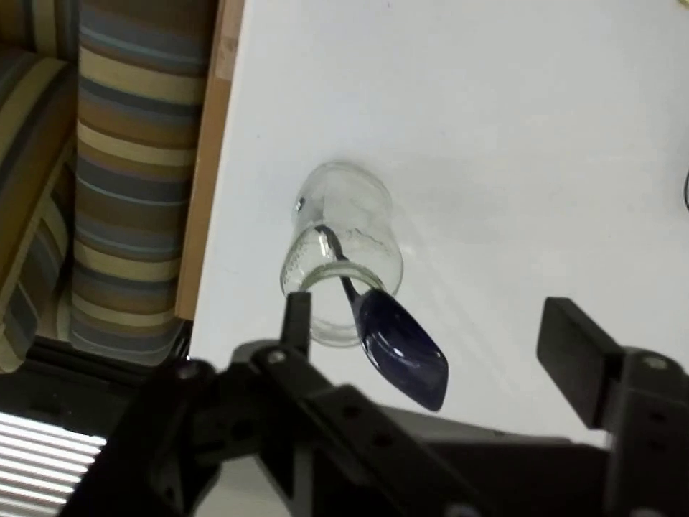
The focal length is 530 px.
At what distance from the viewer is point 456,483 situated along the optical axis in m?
0.07

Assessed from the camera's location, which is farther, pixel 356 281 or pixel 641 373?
pixel 356 281

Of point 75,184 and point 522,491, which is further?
point 75,184

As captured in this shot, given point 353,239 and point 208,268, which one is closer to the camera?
point 353,239

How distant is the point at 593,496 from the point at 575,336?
66mm

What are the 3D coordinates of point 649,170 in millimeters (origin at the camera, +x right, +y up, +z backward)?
(272, 79, -476)

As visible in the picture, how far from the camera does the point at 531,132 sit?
1.506 ft

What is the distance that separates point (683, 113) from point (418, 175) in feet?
0.74

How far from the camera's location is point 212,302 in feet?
1.81

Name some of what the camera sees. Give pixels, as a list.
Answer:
- spoon (404,352)

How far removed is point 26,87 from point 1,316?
0.26m

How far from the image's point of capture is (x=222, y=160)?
0.47 metres

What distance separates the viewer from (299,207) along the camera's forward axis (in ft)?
1.57

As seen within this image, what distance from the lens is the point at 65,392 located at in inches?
34.99

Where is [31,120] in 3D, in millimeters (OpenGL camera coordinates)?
(-342, 150, -571)

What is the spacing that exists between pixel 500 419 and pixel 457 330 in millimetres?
148

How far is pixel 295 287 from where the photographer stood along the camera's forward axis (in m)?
0.36

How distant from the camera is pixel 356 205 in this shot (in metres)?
0.42
